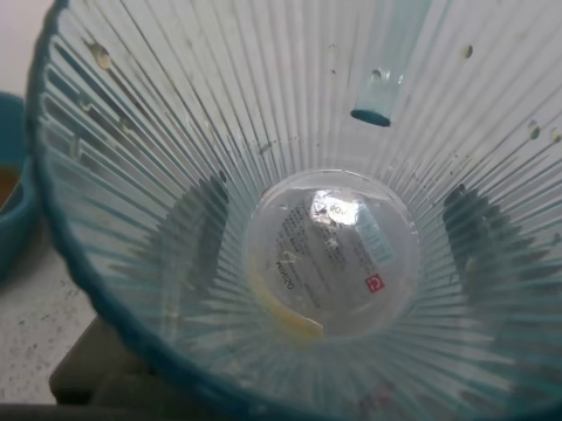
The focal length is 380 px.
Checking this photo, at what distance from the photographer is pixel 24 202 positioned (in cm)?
29.1

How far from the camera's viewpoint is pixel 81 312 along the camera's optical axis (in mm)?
325

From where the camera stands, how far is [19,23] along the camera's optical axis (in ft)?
1.75

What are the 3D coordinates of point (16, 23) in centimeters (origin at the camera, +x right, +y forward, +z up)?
(-35.6, 53.2, 25.2)

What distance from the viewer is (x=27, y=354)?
0.998ft

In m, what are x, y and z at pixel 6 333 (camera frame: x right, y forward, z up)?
(-0.219, 0.312, -0.099)

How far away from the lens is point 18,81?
1.538ft

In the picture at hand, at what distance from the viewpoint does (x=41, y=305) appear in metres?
0.33

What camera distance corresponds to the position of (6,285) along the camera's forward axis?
33.4 centimetres

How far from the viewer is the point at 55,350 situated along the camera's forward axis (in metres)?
0.31

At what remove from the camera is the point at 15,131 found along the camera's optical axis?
365 millimetres
